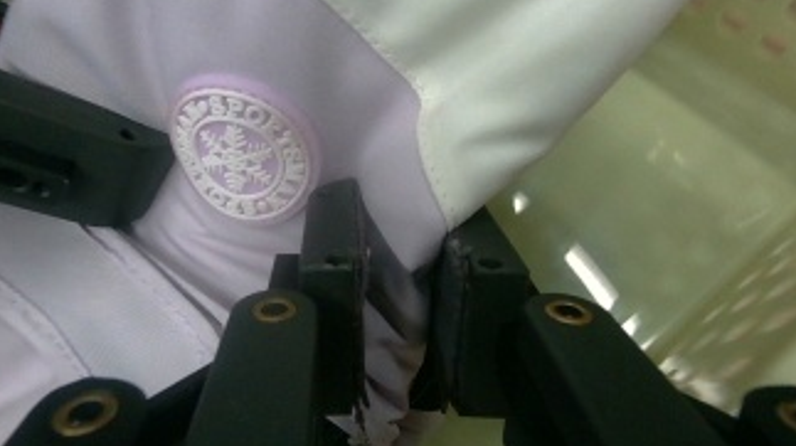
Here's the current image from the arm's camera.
Q1. Give your best guess for how wide the round embossed badge is.
(A) 2.4 cm (B) 1.4 cm
A1. A

Q2. Tell me the distance from the viewpoint to the round embossed badge.
(A) 4.3 cm (B) 2.2 cm (C) 8.4 cm (D) 16.7 cm
A2. C

